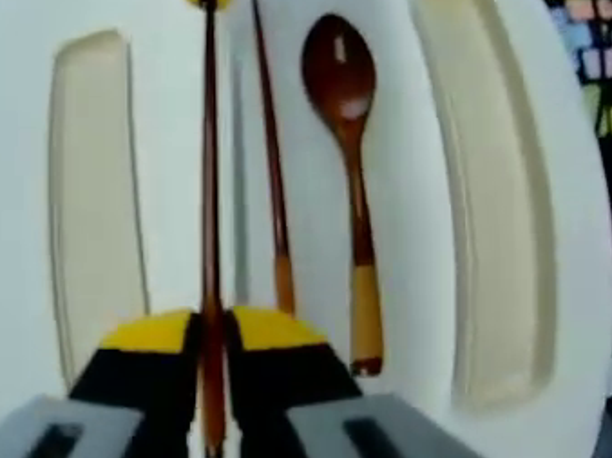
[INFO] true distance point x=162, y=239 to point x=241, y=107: 0.081m.
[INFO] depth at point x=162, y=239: 0.182m.
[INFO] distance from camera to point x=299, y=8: 0.198m.
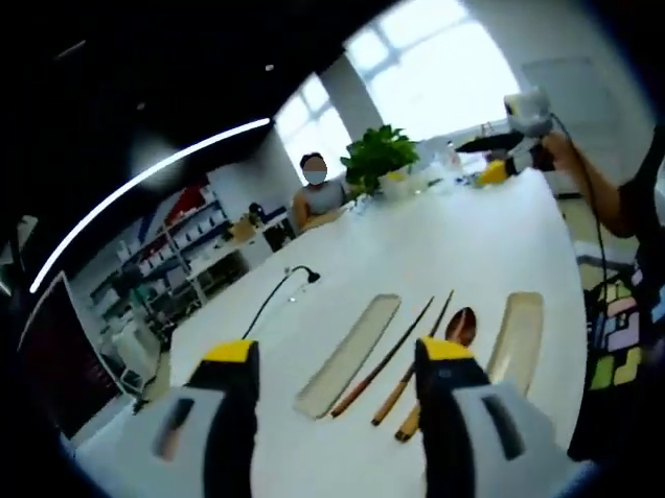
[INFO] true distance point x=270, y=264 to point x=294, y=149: 3.507m.
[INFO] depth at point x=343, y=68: 2.188m.
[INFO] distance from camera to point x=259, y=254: 2.780m.
